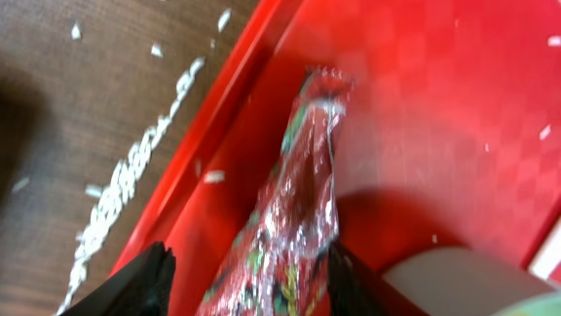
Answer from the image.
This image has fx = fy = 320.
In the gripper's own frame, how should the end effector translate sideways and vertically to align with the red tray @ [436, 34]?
right: 74 millimetres, up: 57 millimetres
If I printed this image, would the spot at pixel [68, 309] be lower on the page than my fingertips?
yes
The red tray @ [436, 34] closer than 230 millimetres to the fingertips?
yes
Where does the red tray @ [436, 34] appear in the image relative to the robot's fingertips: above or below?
above
